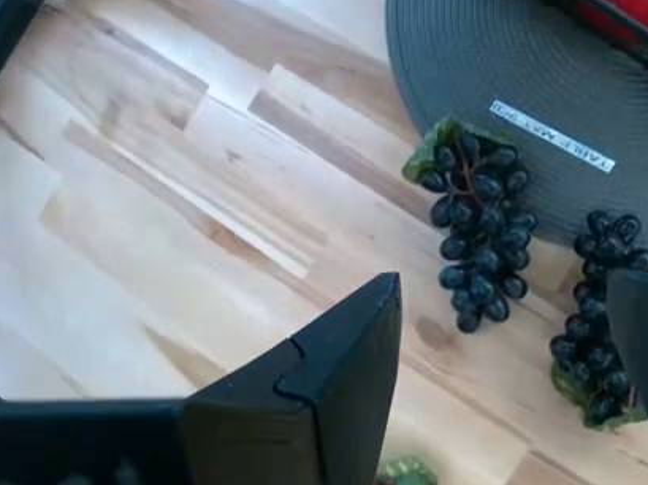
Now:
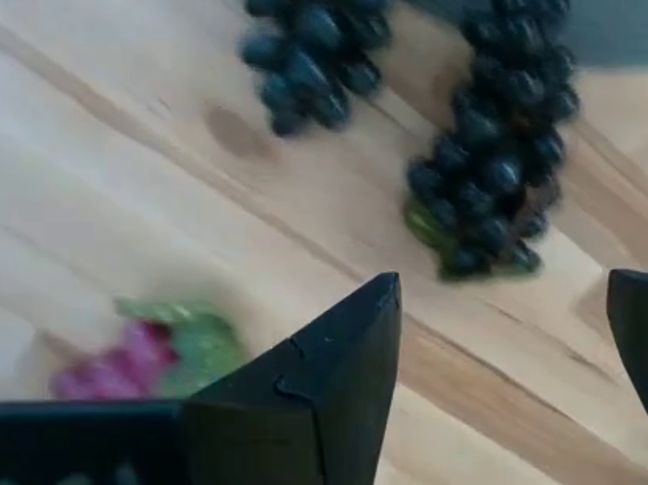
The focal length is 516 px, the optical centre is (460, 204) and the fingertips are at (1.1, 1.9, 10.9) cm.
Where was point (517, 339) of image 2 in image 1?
out of view
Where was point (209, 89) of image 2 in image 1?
[419, 306]
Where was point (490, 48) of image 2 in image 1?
[592, 256]
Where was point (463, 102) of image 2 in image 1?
[581, 294]
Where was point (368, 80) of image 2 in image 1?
[518, 288]
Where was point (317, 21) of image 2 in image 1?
[487, 257]
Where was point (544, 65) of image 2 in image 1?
[632, 263]
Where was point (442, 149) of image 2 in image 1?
[572, 326]
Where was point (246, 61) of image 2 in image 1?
[443, 285]
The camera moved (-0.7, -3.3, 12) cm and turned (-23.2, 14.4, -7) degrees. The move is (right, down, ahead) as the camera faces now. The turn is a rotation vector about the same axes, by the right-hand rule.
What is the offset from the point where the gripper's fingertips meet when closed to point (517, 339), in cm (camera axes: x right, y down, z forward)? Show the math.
Match in image 1: out of view, so can't triangulate
Depth by eye ≈ 30.7 cm
Right of the camera = (x - centre x) * depth / focal length = (517 - 460) * 30.7 / 516 = 3.4 cm
Down from the camera = (y - centre y) * depth / focal length = (339 - 204) * 30.7 / 516 = 8.0 cm
From the fingertips = (right, down, depth) - fingertips = (3.4, 8.0, 30.7) - (1.1, 1.9, 10.9) = (2.3, 6.1, 19.8) cm
Between the fingers? no
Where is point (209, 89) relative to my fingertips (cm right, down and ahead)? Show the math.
Match in image 1: (419, 306)
Lens distortion: small
With the camera's turn undone = (419, 306) rotated by (23.2, -14.4, 7) degrees = (281, 79)
Shift in x = 281 - 209 = 72 px
Pixels from centre = 281 - 460 = -179 px
Depth = (focal length * move right - pixels from centre * move ahead) / shift = (516 * (-0.7) - (-179) * 12) / 72 = (-361.2 - (-2148)) / 72 = 1786.8 / 72 = 24.8 cm
Right of the camera = (x - centre x) * depth / focal length = (209 - 460) * 24.8 / 516 = -12.1 cm
Down from the camera = (y - centre y) * depth / focal length = (89 - 204) * 24.8 / 516 = -5.5 cm
From the fingertips = (right, down, depth) - fingertips = (-12.1, -5.5, 24.8) - (1.1, 1.9, 10.9) = (-13.2, -7.4, 13.9) cm
Between the fingers? no
